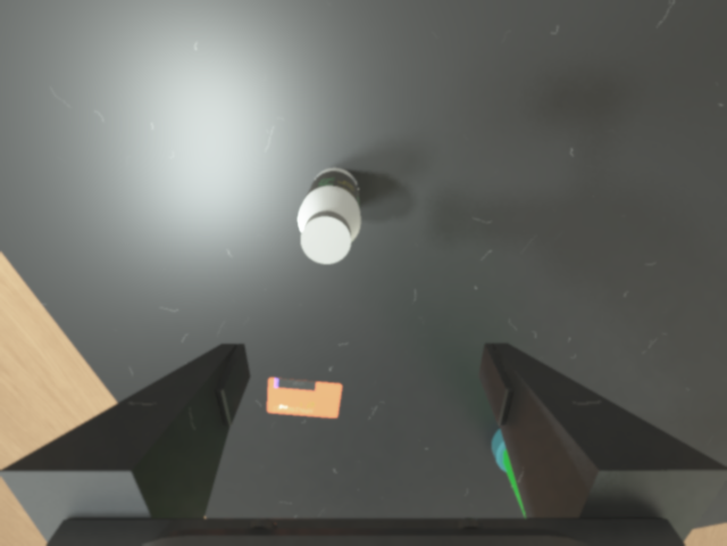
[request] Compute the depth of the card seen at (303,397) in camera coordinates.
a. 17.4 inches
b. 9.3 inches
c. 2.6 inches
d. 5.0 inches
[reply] a
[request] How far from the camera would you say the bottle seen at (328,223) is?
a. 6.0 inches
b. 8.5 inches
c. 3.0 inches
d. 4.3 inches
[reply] b
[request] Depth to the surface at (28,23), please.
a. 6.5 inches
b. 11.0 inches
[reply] b
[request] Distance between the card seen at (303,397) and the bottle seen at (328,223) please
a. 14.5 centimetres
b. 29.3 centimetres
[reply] b
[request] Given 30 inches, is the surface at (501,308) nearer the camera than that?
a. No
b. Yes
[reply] b
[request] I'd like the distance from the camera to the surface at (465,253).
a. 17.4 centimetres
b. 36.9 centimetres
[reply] b
